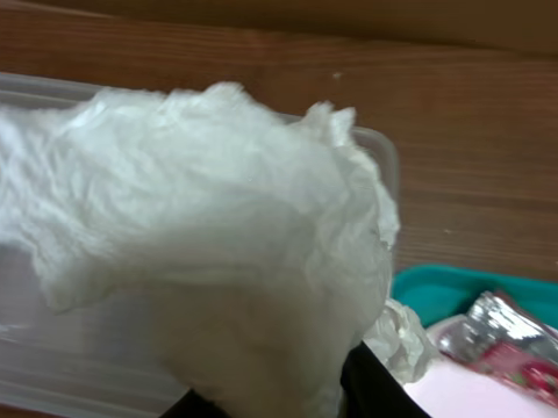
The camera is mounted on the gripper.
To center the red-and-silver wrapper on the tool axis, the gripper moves 15 cm to the right and 14 cm down.
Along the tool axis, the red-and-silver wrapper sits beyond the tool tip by 14 cm.
